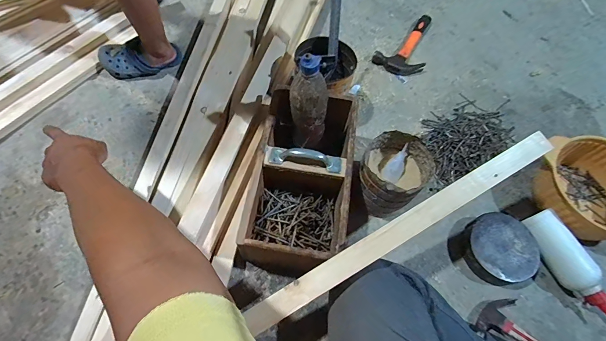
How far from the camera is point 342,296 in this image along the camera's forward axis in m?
0.493

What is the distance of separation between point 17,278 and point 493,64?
1.226m

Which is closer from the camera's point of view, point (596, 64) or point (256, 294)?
point (256, 294)

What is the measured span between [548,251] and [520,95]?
1.452ft

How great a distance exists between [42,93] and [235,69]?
1.490ft

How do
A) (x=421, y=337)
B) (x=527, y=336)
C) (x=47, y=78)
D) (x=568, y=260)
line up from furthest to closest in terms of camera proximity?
(x=47, y=78) → (x=568, y=260) → (x=527, y=336) → (x=421, y=337)

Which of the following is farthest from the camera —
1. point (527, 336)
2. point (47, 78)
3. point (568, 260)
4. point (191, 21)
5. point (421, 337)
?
point (191, 21)

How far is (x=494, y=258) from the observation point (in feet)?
2.094

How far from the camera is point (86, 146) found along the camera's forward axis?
426 millimetres

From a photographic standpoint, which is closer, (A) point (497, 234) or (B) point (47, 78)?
(A) point (497, 234)

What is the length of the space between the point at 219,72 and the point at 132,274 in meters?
0.618

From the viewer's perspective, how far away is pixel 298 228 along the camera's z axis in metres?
0.602

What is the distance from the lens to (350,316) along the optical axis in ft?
1.578

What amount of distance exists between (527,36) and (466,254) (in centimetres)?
76.1

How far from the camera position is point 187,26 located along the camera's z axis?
0.895 metres

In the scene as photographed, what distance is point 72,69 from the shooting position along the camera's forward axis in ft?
2.622

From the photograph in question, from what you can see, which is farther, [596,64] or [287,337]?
[596,64]

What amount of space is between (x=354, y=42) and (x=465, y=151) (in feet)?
1.383

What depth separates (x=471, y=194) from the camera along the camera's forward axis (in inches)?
20.79

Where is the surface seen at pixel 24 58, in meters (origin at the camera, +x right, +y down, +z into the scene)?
(-0.650, -0.262, 0.771)

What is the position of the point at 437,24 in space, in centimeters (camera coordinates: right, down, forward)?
(40.0, -43.5, 98.5)

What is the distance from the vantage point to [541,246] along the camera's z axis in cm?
66.7

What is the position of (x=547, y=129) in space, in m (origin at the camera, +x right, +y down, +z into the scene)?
(0.634, -0.108, 0.857)
